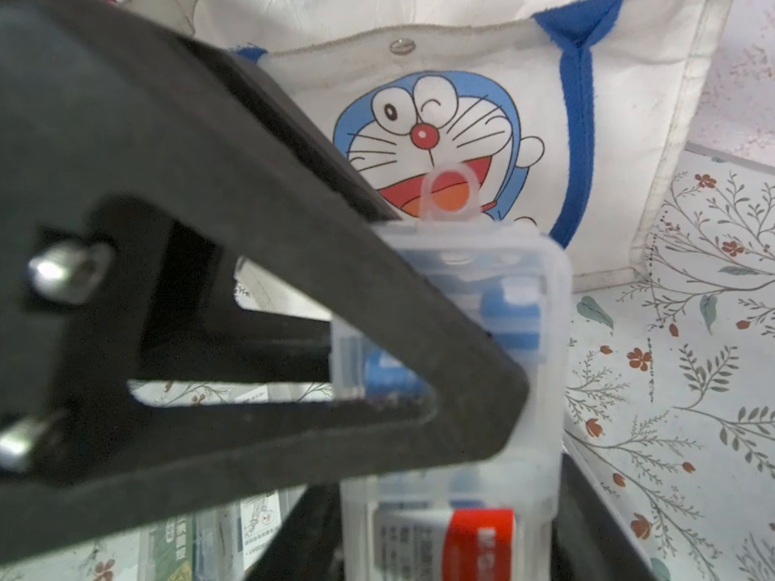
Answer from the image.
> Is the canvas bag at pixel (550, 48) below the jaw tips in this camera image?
no
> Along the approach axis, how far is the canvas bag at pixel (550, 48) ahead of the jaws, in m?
0.16 m
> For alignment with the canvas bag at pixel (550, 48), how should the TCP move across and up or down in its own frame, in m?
right 0.05 m / up 0.07 m
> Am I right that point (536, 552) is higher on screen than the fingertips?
no
